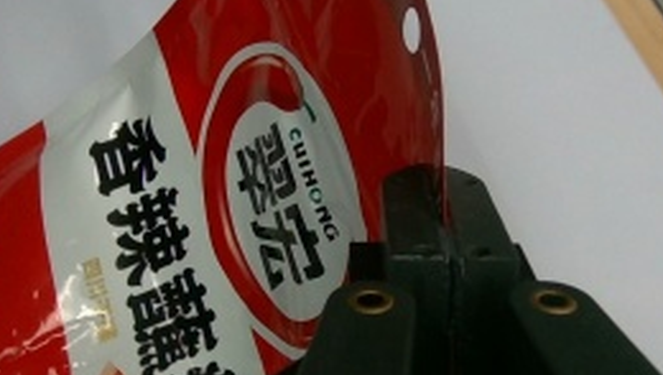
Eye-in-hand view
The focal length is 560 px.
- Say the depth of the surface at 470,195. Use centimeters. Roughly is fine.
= 10
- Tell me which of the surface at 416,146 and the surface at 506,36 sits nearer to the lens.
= surface at 416,146
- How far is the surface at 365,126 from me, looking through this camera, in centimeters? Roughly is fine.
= 12
